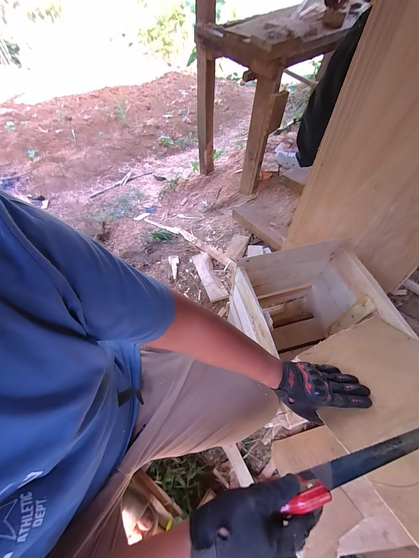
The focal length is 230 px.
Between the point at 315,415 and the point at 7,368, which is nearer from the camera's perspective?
the point at 7,368

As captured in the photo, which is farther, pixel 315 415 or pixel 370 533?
pixel 370 533

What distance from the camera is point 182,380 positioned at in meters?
0.459

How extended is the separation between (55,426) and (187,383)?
27.5 centimetres

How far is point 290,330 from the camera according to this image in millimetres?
948

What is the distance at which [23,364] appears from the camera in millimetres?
186

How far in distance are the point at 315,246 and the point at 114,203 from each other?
176.6 centimetres

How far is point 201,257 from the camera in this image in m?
1.179

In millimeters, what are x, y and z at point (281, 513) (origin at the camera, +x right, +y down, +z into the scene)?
(96, 315, 305)

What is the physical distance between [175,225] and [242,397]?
49.05 inches

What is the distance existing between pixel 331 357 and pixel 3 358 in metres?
0.619

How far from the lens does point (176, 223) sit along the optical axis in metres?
1.564

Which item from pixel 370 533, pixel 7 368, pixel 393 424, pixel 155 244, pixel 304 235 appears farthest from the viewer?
pixel 155 244

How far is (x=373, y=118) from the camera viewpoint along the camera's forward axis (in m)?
0.597

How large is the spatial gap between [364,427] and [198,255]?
0.941 metres

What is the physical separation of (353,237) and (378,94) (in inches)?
16.60

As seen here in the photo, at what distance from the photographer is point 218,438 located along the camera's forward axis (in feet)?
1.604

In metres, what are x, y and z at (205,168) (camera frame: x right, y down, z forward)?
(-0.030, -0.807, 1.664)

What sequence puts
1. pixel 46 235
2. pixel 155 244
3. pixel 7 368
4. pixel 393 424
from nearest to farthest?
pixel 7 368 → pixel 46 235 → pixel 393 424 → pixel 155 244

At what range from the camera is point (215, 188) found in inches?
66.27

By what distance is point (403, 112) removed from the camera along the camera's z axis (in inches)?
21.69

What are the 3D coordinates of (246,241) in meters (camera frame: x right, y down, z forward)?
(0.200, -0.201, 1.217)

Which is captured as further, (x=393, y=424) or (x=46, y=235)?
(x=393, y=424)
